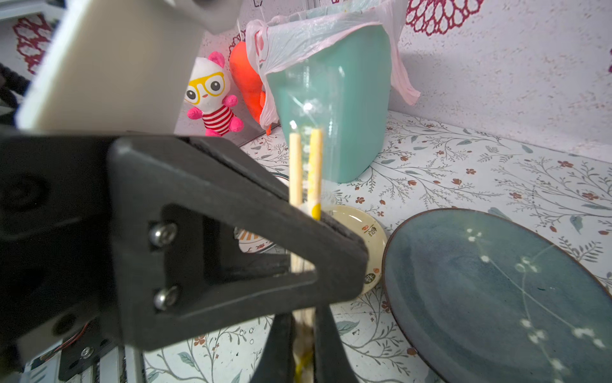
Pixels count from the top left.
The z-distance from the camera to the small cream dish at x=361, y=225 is 35.1 centimeters.
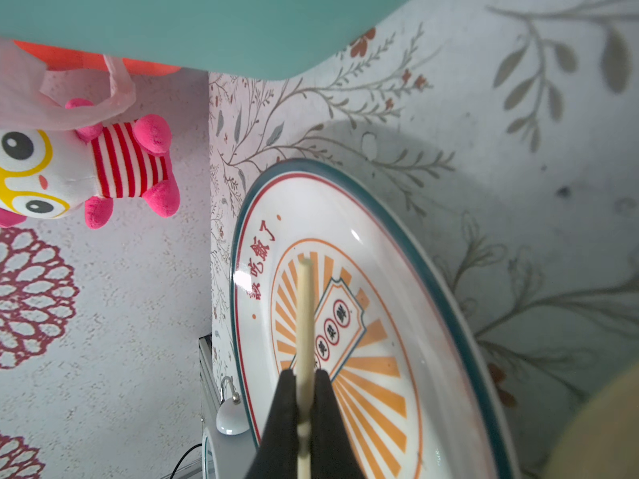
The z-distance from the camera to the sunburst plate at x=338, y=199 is 10.4 centimeters.
